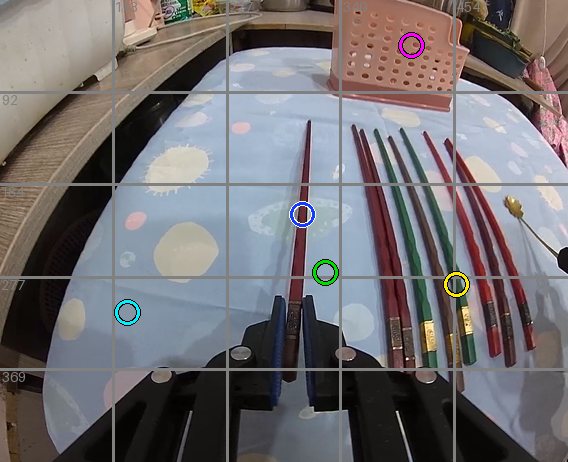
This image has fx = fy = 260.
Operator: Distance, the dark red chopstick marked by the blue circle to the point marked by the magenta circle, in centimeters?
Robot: about 25.8 cm
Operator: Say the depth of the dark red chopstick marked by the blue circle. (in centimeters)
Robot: about 18.7 cm
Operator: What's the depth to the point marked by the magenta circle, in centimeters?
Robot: about 22.7 cm
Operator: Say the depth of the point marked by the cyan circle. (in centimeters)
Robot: about 14.4 cm
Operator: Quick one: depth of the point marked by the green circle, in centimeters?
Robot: about 16.2 cm
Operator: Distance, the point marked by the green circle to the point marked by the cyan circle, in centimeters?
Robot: about 13.5 cm
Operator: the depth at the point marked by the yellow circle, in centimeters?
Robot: about 14.9 cm
